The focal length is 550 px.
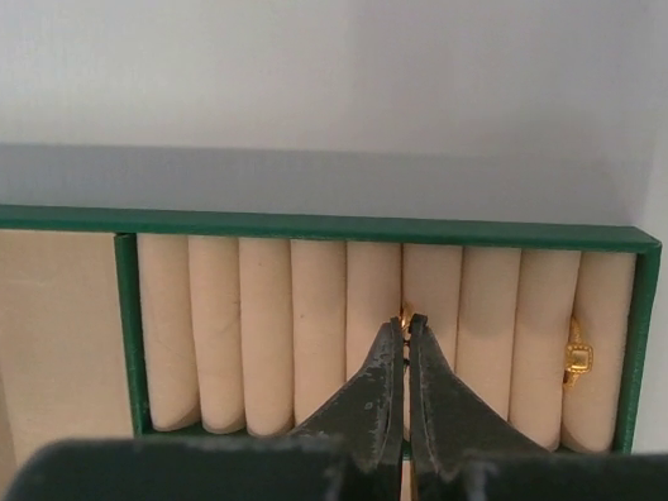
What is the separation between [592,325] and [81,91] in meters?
0.168

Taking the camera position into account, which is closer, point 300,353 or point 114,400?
point 300,353

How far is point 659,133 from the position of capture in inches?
5.74

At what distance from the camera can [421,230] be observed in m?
0.149

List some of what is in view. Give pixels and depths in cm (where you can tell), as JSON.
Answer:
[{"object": "small gold ring", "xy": [405, 310]}, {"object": "tan tray", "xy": [277, 224], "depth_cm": 15.8}]

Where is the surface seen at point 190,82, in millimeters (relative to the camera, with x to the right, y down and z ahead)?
(-42, -50, 173)

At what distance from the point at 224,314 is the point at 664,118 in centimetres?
13.9

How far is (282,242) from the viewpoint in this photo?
6.20 inches

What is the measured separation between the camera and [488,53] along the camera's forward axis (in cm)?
15.2

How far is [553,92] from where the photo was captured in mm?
150

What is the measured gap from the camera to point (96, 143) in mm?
184

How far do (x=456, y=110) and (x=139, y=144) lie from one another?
0.098m

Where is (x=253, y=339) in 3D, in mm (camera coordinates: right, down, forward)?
(-23, 26, 164)

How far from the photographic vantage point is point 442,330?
0.154 metres

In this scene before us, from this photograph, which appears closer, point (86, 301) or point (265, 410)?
point (265, 410)

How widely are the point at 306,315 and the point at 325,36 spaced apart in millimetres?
81

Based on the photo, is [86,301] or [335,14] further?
[86,301]

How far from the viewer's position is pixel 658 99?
0.473 feet
